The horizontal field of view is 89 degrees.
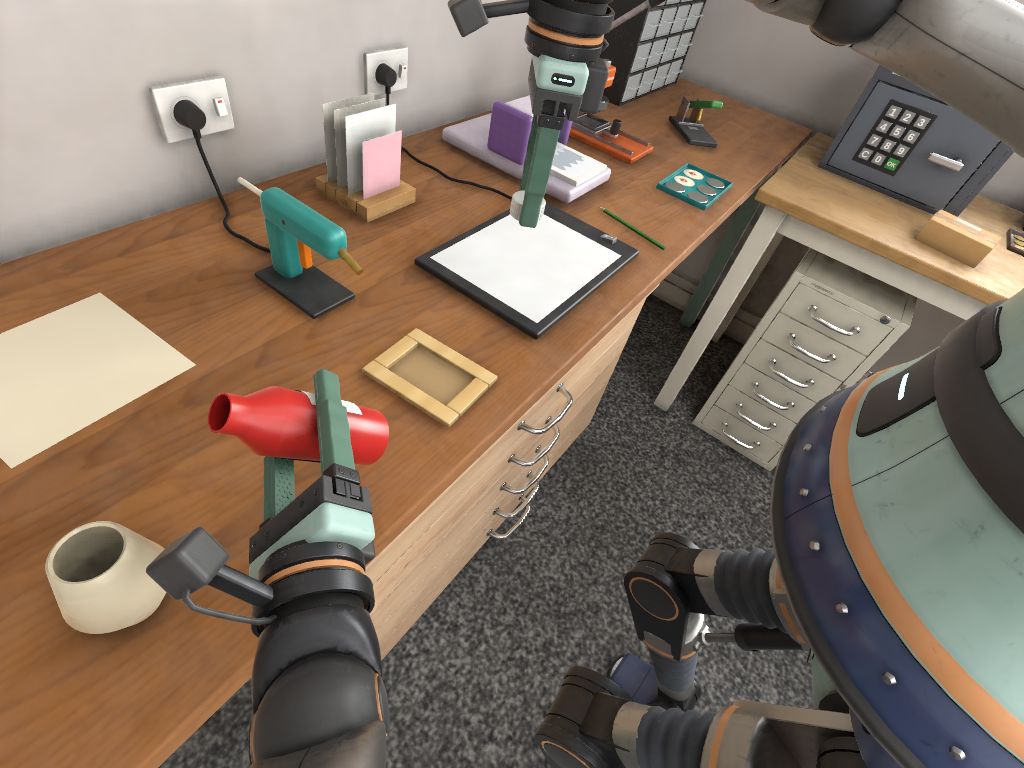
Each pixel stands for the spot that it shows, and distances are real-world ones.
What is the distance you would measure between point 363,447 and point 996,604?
41.6 centimetres

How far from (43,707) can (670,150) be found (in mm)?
1404

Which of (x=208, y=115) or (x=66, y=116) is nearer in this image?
(x=66, y=116)

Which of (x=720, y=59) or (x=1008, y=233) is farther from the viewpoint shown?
(x=720, y=59)

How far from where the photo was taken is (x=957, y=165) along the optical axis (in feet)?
3.845

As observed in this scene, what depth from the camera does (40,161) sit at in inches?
25.08

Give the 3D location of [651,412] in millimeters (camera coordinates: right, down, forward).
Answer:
(470, 96, 1750)

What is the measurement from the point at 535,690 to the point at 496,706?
9.1 cm

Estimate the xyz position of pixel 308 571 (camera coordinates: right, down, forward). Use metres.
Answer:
(-0.118, 0.109, 0.302)

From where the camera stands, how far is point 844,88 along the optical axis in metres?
1.509

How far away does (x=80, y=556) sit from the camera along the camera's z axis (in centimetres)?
38.7

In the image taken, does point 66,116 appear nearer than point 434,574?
Yes

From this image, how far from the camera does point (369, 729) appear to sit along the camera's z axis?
9.89 inches

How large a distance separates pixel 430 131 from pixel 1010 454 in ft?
3.626

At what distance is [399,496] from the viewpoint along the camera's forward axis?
20.42 inches

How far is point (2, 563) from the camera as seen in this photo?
0.419 m

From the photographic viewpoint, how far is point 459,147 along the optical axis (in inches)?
41.78

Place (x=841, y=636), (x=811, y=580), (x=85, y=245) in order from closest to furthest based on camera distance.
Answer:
1. (x=841, y=636)
2. (x=811, y=580)
3. (x=85, y=245)

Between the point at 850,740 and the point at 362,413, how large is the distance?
0.526 meters

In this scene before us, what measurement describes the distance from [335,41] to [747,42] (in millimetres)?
1334

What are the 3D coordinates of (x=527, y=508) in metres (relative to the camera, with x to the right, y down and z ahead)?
(0.038, 0.301, 1.257)

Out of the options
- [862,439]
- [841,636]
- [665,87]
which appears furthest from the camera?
[665,87]

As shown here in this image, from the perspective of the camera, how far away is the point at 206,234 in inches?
29.36
